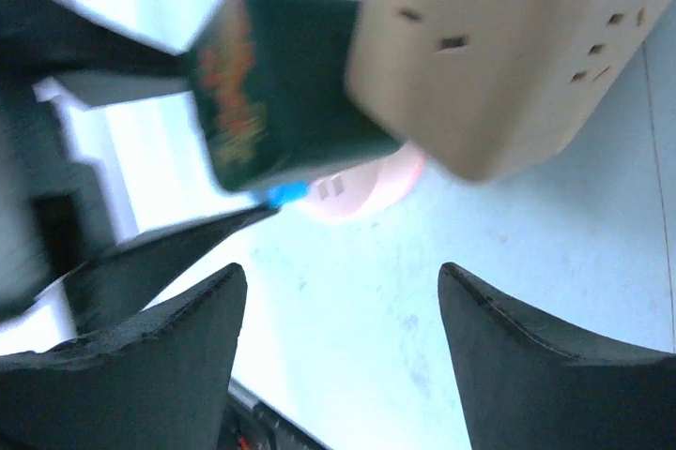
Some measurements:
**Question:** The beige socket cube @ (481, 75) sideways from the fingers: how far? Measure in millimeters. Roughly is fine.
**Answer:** right by 30 mm

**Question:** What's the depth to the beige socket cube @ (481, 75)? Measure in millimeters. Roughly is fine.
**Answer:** 85 mm

